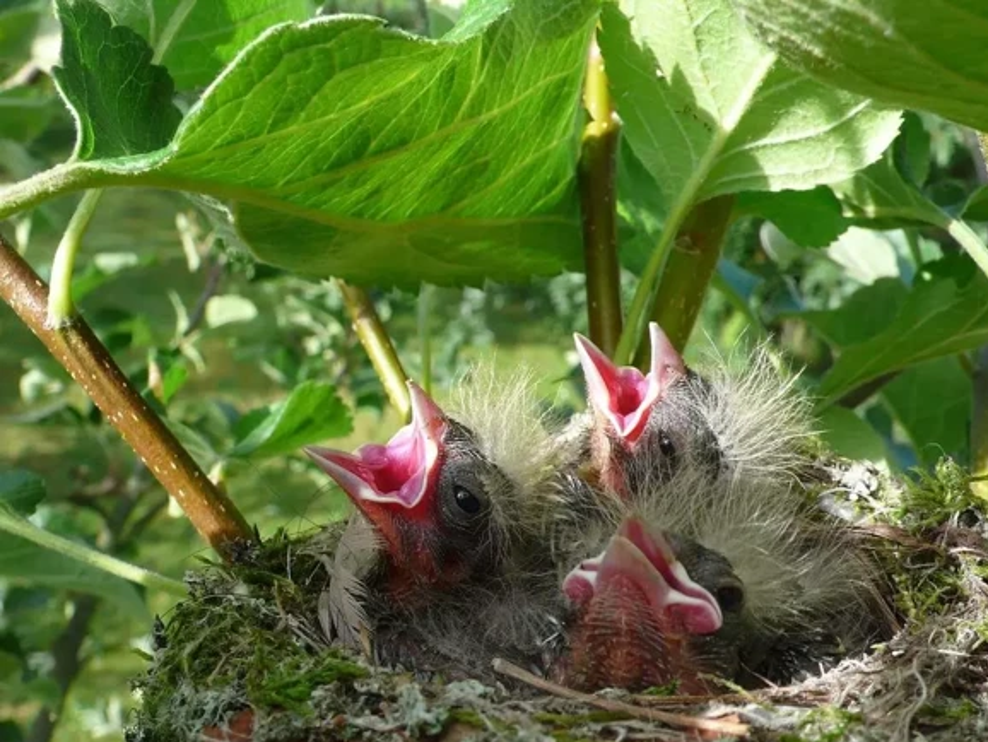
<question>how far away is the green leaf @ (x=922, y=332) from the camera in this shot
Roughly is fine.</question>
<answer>Around 22 cm</answer>
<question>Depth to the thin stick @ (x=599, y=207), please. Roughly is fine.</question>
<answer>Around 21 cm</answer>
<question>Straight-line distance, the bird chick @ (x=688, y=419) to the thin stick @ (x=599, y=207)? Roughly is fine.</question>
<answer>Around 3 cm</answer>
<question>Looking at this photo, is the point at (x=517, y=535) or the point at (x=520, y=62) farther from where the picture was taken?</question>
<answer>The point at (x=517, y=535)</answer>
